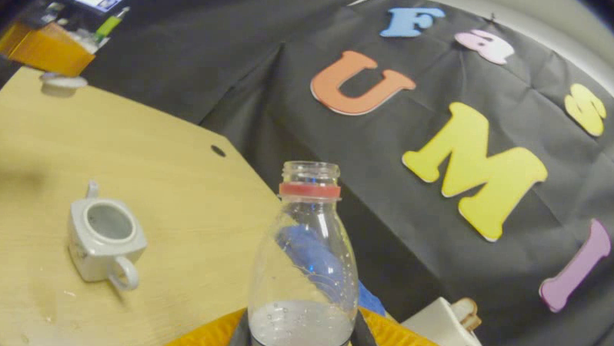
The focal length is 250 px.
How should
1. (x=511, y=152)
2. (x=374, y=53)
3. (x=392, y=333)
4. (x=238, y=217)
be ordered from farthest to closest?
1. (x=374, y=53)
2. (x=511, y=152)
3. (x=238, y=217)
4. (x=392, y=333)

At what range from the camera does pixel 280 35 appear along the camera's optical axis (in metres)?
0.875

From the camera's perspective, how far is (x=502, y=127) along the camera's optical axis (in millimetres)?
630

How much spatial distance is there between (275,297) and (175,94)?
104.8 cm

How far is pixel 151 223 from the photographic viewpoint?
0.870ft

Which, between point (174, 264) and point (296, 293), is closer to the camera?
point (296, 293)

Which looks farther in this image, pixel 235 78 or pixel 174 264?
pixel 235 78

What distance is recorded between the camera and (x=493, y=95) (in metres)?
0.685

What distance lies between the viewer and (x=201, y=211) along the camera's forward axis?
37.6 centimetres

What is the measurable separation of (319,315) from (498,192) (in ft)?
2.338

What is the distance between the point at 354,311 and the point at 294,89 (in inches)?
34.52

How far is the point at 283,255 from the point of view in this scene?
0.109 meters

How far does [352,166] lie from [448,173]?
0.962 feet

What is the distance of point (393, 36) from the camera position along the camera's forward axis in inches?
31.38

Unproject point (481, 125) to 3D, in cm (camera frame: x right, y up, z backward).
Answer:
(54.7, 20.1, -66.1)

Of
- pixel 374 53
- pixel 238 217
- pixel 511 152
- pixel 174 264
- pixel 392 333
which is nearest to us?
pixel 392 333

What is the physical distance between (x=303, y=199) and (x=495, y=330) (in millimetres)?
749

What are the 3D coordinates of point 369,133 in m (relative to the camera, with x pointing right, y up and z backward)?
(0.197, 0.147, -0.785)

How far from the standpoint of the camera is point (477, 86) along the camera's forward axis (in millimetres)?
726

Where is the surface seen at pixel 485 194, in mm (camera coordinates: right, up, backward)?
(502, -40, -585)

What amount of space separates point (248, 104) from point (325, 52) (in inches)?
14.37

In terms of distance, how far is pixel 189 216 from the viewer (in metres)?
0.341
